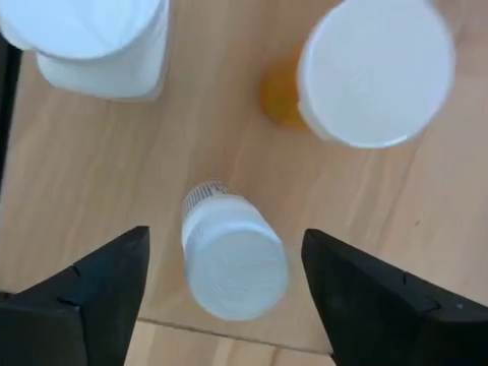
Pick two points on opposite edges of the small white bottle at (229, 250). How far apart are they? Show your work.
Actual span ~ 3.3 cm
Opposite edges: (184, 256), (283, 245)
Span in the image = sqrt((283 - 184)**2 + (256 - 245)**2) = 100 px
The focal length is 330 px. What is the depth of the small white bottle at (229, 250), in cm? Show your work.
Distance from the camera = focal length * actual span / span in the image = 330 * 3.3 / 100 = 10.9 cm
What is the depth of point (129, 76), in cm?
9.5
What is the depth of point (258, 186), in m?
0.172
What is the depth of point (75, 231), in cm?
16.9
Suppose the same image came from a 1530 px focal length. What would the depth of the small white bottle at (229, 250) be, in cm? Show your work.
Distance from the camera = focal length * actual span / span in the image = 1530 * 3.3 / 100 = 50.5 cm
